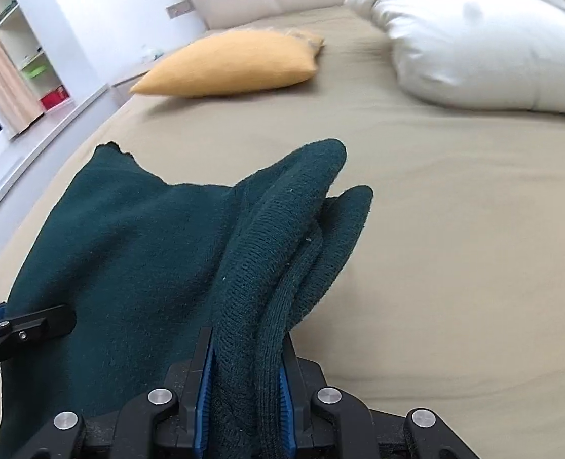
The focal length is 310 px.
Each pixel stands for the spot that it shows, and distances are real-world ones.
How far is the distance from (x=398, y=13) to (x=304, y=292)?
47.6 centimetres

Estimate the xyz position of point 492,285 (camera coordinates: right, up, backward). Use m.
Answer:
(0.197, -0.046, -0.242)

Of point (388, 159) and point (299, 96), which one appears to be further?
point (299, 96)

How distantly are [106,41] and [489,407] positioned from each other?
2261 millimetres

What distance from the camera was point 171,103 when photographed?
71.0 cm

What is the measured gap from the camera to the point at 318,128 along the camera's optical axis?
0.471m

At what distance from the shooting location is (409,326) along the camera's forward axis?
0.781 ft

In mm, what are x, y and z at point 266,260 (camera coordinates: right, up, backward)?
(-5, -11, -107)

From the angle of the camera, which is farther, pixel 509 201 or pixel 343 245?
pixel 509 201

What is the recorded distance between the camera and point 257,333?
0.319 ft

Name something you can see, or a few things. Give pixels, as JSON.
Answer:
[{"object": "sweater", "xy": [130, 255]}]

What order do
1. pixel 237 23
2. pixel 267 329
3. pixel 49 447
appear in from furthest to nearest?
1. pixel 237 23
2. pixel 267 329
3. pixel 49 447

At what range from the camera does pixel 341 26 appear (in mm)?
983

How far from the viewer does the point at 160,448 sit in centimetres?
5.6

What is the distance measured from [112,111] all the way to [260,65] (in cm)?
148.2

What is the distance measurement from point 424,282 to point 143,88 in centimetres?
65.3

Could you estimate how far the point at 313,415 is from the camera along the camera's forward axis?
0.072 meters

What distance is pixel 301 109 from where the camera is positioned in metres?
0.528
